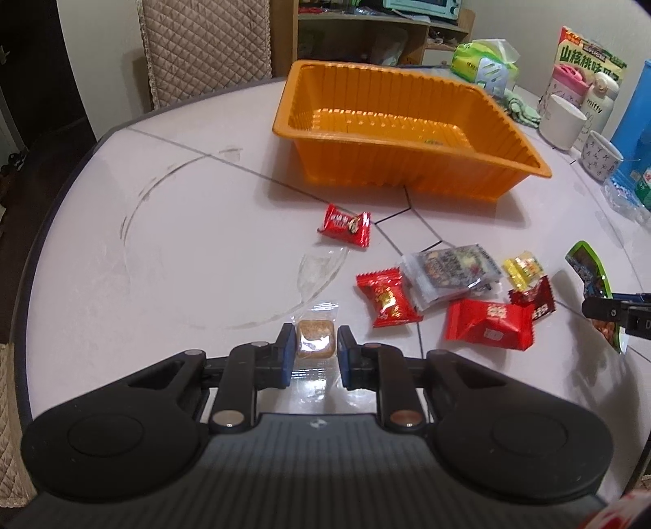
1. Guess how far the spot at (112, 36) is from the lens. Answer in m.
Around 0.698 m
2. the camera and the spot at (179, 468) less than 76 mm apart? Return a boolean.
True
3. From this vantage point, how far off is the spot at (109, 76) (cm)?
Around 82.1 cm
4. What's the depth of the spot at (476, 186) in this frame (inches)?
Around 11.0 in
